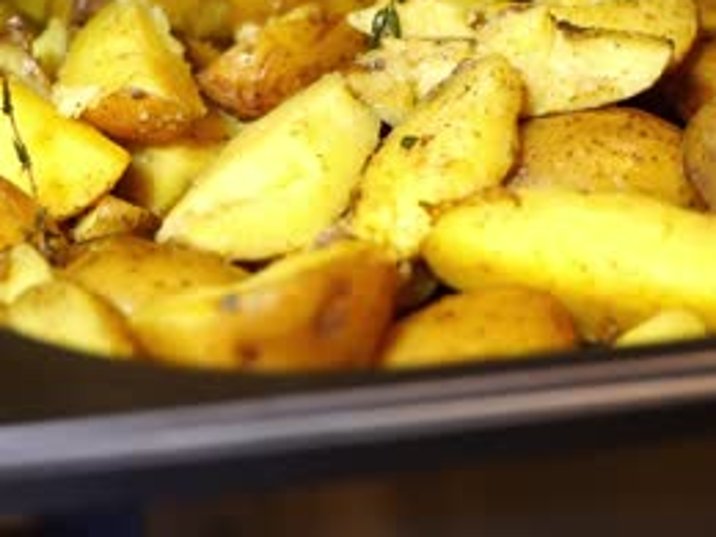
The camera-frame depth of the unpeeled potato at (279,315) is 54.1 cm.
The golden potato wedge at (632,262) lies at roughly 57.7 cm from the camera.
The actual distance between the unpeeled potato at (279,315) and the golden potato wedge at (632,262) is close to 8.7 cm.
